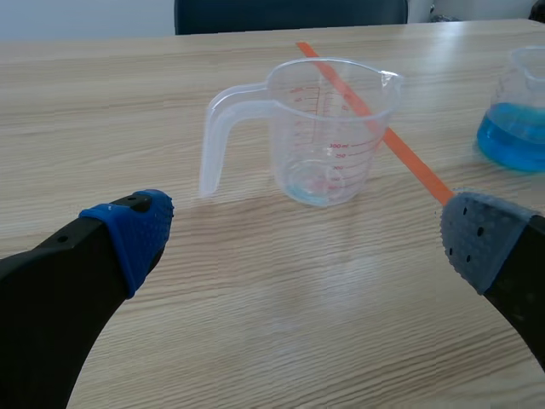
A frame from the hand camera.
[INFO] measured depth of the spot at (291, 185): 248 mm
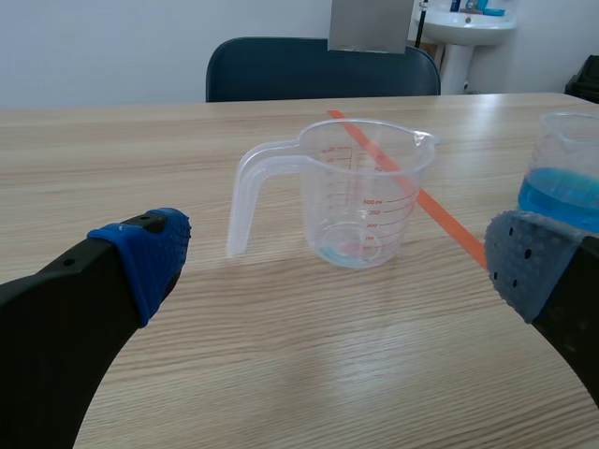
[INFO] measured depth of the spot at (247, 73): 625 mm
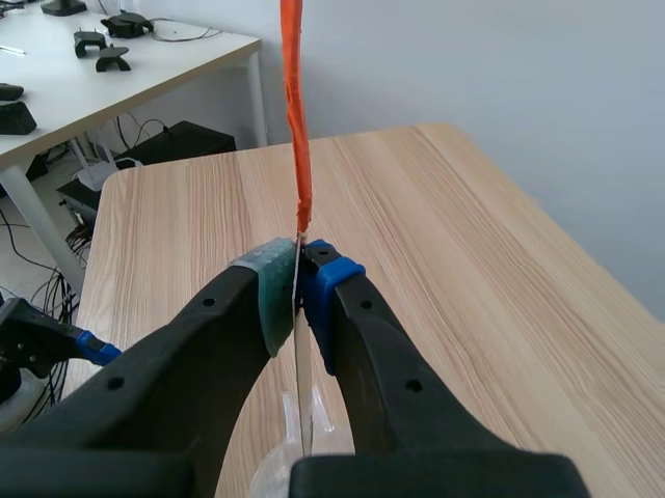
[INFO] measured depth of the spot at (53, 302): 1077 mm
